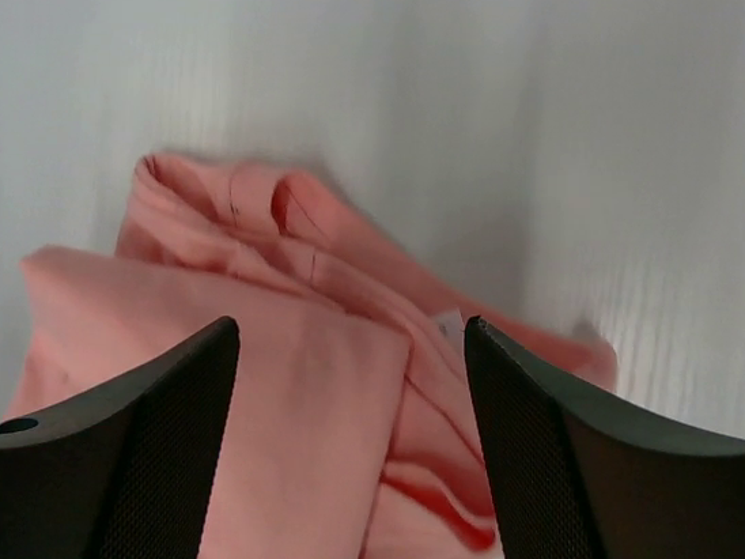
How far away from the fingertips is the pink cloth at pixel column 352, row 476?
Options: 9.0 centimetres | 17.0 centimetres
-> 9.0 centimetres
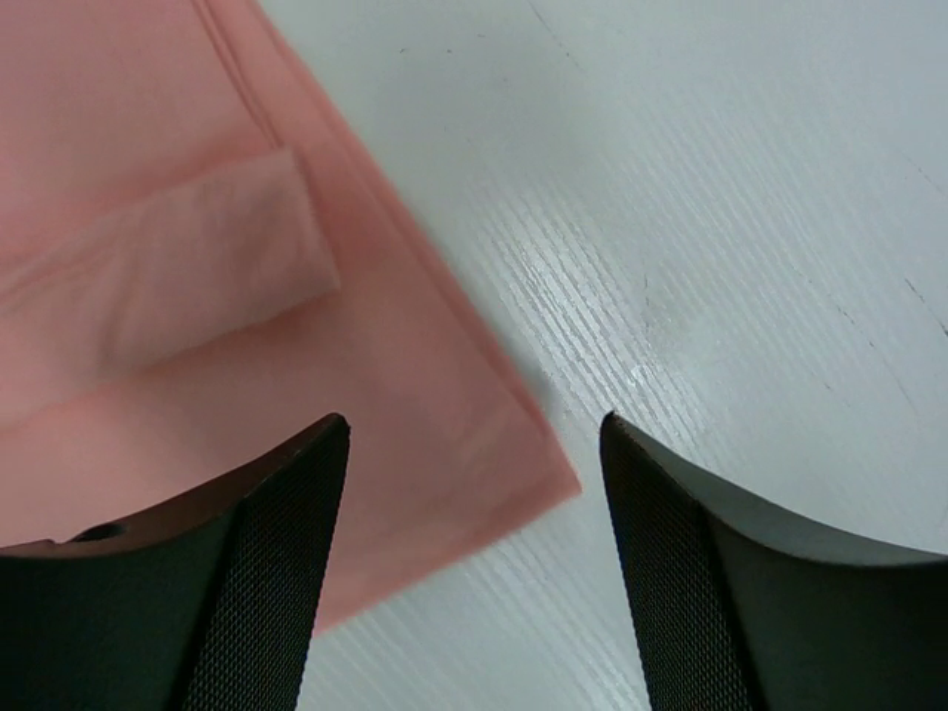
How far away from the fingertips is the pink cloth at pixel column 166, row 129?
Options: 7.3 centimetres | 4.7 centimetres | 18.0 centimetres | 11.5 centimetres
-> 11.5 centimetres
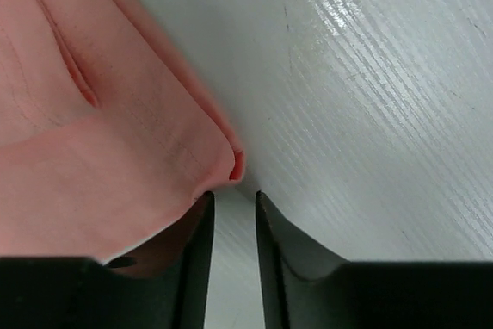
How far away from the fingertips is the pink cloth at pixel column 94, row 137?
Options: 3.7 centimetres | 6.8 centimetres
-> 6.8 centimetres
